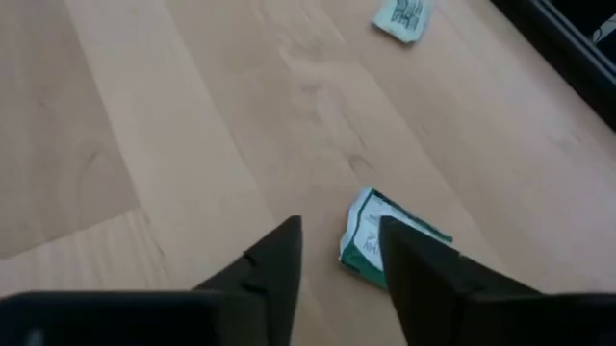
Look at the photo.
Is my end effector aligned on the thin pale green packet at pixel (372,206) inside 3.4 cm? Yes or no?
yes

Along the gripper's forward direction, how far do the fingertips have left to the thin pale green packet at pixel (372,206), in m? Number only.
0.035

